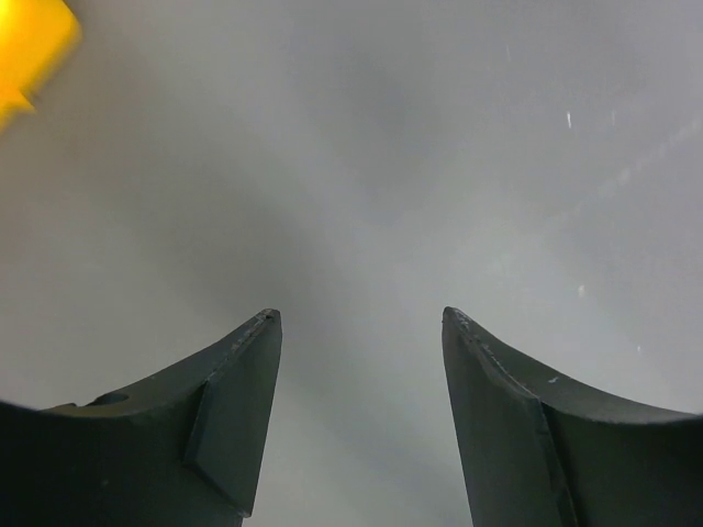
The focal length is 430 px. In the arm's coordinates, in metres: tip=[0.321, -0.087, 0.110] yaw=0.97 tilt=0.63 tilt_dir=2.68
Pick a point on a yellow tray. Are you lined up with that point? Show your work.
Yellow tray: pixel (40, 30)
Going straight down, the gripper lands at: (379, 256)
Offset right in the picture ≈ -0.160 m
Offset up in the picture ≈ 0.116 m
Picture right, in the arm's axes = (cos(yaw), sin(yaw)) = (cos(0.97), sin(0.97)) = (0.565, 0.825)
Picture up, in the arm's axes = (-sin(yaw), cos(yaw)) = (-0.825, 0.565)
Move = offset right × picture right + offset up × picture up = -0.160 × (0.565, 0.825) + 0.116 × (-0.825, 0.565) = (-0.186, -0.066) m
New position = tip + move = (0.321, -0.087) + (-0.186, -0.066) = (0.135, -0.153) m
Distance to move = √((-0.186)² + (-0.066)²) = 0.197 m
Lined up (within 0.02 m)? 0.197 ≥ 0.02, so no
